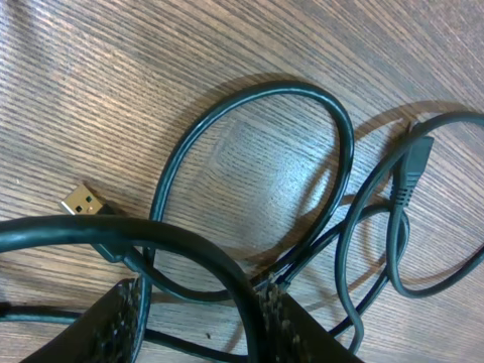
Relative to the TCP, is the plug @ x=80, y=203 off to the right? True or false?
false
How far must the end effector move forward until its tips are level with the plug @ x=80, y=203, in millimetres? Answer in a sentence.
Only counting the approach direction, the plug @ x=80, y=203 is forward of the fingertip plane by 42 millimetres.
